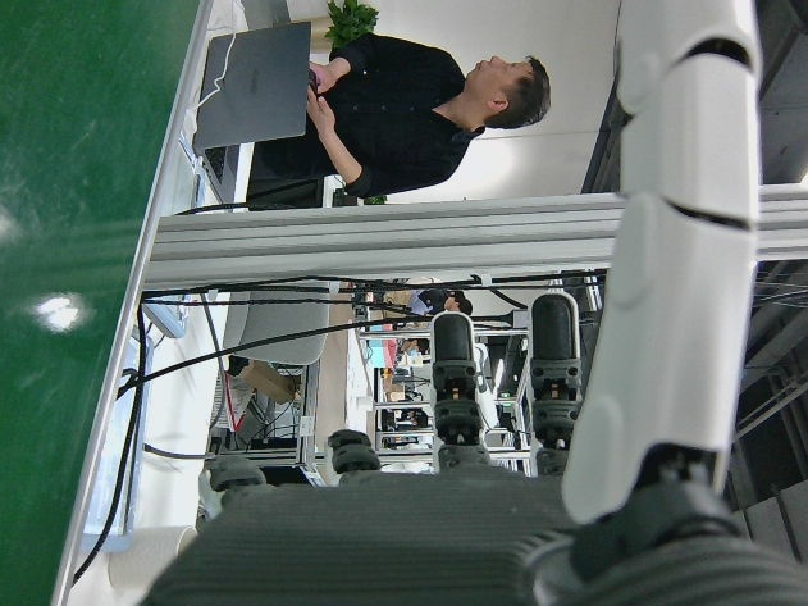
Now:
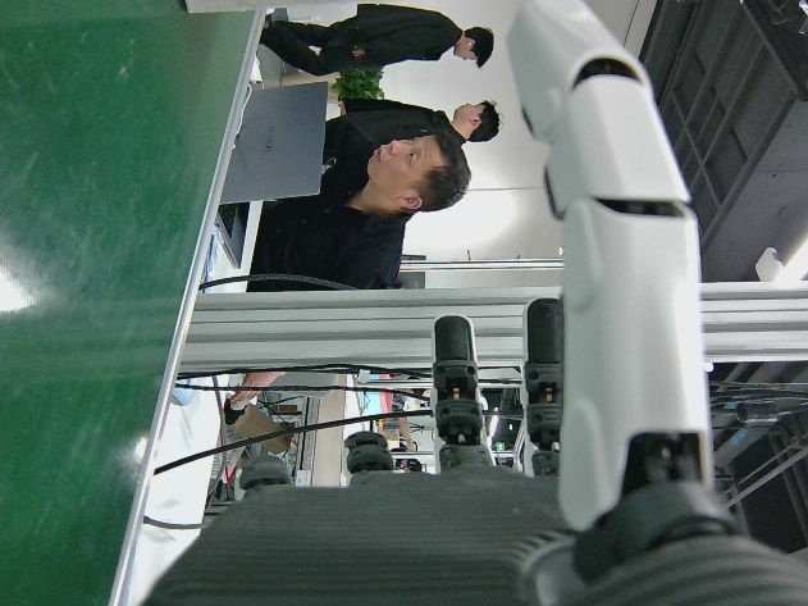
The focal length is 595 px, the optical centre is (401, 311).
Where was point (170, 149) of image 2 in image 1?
[129, 57]
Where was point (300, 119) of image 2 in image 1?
[284, 61]
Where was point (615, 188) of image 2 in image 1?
moved
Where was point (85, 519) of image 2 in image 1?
[60, 373]
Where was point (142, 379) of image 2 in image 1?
[111, 265]
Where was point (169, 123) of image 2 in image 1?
[126, 32]
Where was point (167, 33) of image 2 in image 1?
out of view
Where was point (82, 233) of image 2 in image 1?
[42, 120]
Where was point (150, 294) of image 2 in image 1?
[115, 189]
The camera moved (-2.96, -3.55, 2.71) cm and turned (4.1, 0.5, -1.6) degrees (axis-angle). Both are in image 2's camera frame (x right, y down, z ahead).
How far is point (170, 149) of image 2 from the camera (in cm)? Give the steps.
In image 1: (129, 57)
Lens distortion: small
Without the rotation = (129, 57) rotated by (-4.1, -0.5, 1.6) degrees = (137, 98)
Parallax in y = 98 - 149 = -51 px
Pixels from centre = 98 - 311 = -213 px
Depth = (focal length * move down - pixels from centre * move ahead) / parallax = (595 * (-3.55) - (-213) * 2.71) / (-51) = (-2112.25 - (-577.23)) / (-51) = -1535.02 / (-51) = 30.1 cm
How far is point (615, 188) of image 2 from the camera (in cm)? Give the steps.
In image 1: it moved, so can't triangulate
Depth by eye: about 7.8 cm
